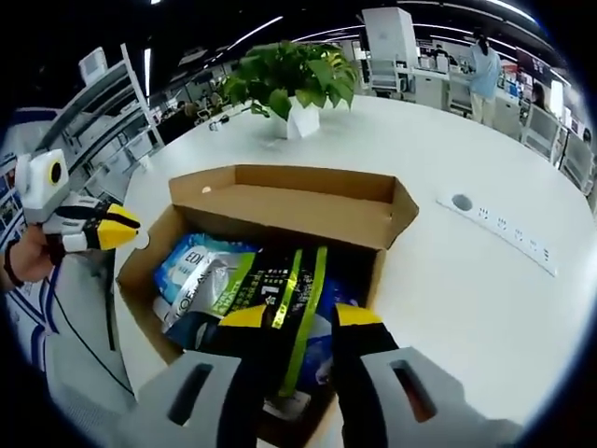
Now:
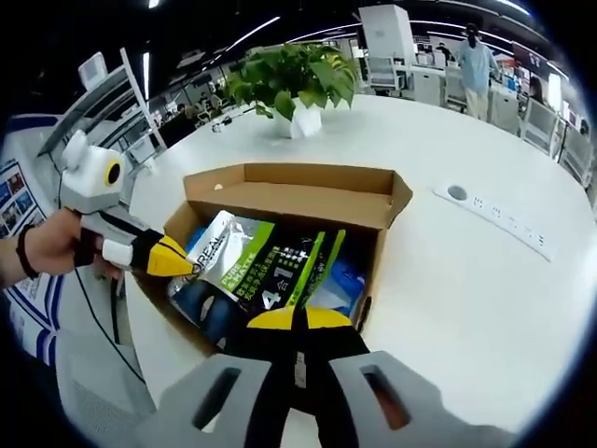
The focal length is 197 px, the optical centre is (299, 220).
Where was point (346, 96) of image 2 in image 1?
[346, 96]
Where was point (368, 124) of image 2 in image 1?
[369, 126]
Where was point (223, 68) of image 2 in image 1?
[225, 66]
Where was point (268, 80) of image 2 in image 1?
[263, 78]
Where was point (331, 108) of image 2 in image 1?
[330, 108]
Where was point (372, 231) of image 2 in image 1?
[370, 250]
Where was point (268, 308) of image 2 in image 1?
hidden
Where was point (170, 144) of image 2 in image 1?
[167, 141]
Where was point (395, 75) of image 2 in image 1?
[396, 77]
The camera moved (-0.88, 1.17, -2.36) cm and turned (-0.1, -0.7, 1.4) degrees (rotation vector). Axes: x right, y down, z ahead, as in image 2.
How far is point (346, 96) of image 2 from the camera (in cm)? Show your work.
In image 1: (346, 96)
Lens distortion: too large to triangulate
Estimated depth ≈ 41.4 cm
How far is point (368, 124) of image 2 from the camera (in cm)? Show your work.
In image 1: (369, 126)
Lens distortion: too large to triangulate
Estimated depth ≈ 51.9 cm
